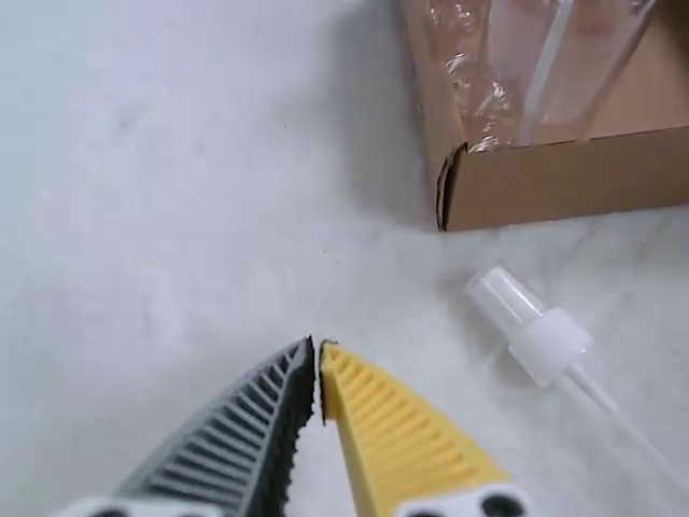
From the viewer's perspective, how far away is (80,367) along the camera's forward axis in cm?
18.0

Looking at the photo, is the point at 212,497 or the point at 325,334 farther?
the point at 325,334

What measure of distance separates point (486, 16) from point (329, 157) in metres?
0.11

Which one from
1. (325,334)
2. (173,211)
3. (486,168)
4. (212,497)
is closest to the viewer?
(212,497)

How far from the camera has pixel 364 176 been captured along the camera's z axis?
0.688ft

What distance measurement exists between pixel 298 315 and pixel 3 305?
11.9 centimetres

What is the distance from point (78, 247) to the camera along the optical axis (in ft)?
0.67

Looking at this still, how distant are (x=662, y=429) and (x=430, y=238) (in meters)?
0.10

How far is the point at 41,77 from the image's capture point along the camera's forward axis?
256 mm

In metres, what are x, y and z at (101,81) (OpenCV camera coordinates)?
(-0.125, -0.091, 0.250)

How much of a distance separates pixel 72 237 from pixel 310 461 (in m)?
0.14

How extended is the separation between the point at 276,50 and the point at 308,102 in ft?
0.14

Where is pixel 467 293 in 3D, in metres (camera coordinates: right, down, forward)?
(0.046, 0.013, 0.181)

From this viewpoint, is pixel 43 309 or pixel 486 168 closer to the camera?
pixel 486 168

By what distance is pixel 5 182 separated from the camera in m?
0.22

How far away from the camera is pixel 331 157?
0.22m

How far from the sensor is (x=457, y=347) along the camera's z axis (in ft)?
0.57

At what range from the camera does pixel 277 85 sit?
23.9 centimetres

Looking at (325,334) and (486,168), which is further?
(325,334)

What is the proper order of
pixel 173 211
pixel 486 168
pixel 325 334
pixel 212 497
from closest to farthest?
pixel 212 497
pixel 486 168
pixel 325 334
pixel 173 211

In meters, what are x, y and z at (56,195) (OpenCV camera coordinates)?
(-0.129, -0.029, 0.218)

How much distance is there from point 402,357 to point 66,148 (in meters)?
0.18

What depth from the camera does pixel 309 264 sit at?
192 mm
